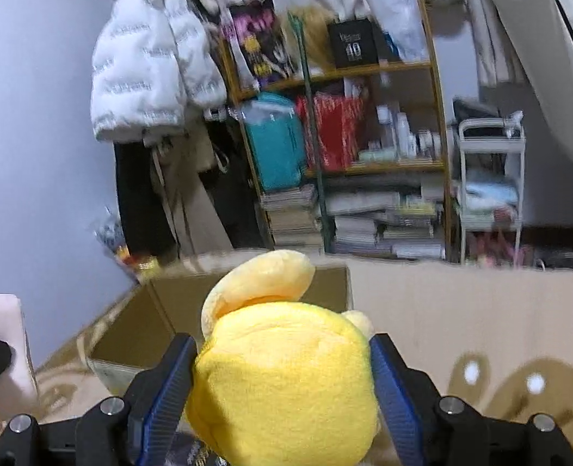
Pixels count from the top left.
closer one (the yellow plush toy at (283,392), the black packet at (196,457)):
yellow plush toy
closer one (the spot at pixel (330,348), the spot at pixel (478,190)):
spot at pixel (330,348)
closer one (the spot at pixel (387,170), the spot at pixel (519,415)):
spot at pixel (519,415)
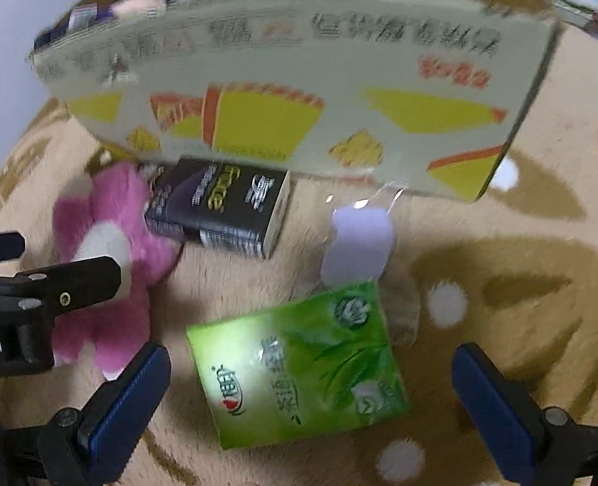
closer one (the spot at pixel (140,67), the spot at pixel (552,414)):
spot at pixel (552,414)
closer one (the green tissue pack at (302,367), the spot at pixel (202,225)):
green tissue pack at (302,367)
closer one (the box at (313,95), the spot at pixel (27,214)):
box at (313,95)
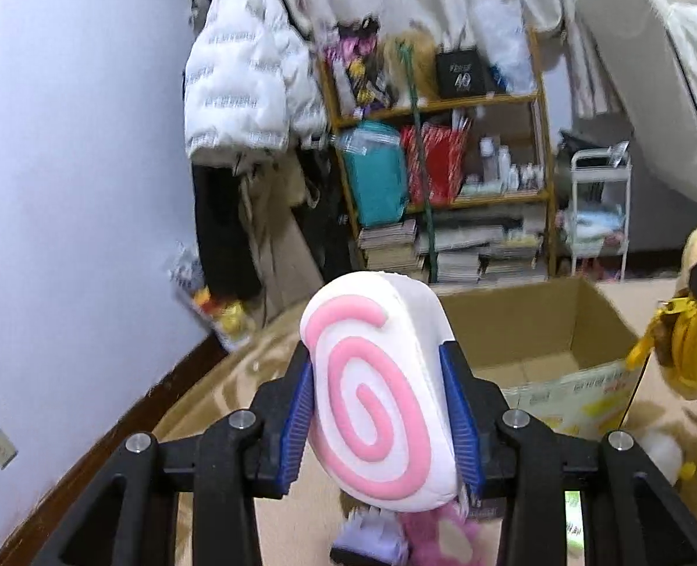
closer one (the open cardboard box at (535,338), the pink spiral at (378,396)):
pink spiral
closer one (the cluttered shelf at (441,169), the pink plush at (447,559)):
pink plush
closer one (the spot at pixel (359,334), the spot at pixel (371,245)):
spot at pixel (359,334)
